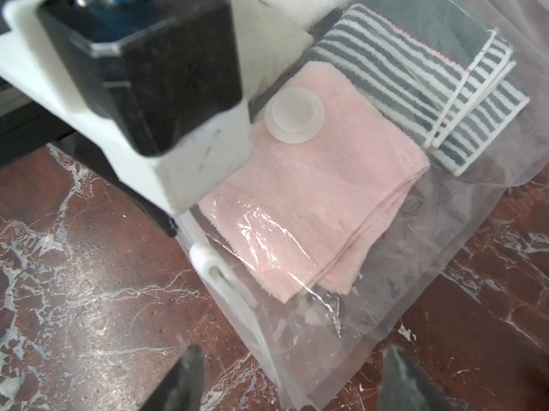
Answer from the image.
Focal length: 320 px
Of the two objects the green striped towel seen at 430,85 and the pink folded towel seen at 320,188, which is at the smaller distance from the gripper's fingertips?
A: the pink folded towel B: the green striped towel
A
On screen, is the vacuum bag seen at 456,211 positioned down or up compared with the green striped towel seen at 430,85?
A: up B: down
B
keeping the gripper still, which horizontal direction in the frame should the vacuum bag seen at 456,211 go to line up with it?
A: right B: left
B
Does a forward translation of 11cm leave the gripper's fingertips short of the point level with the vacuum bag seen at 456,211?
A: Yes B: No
A
